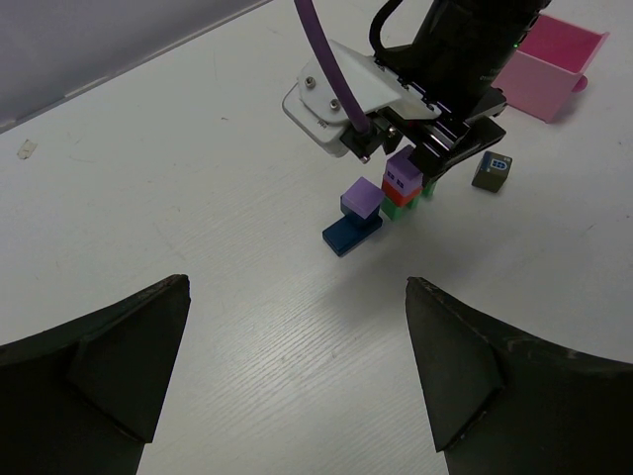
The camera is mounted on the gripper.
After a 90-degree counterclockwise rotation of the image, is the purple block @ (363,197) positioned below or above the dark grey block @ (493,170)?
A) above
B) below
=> B
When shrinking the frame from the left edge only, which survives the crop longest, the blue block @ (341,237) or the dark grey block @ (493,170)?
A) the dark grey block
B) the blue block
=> A
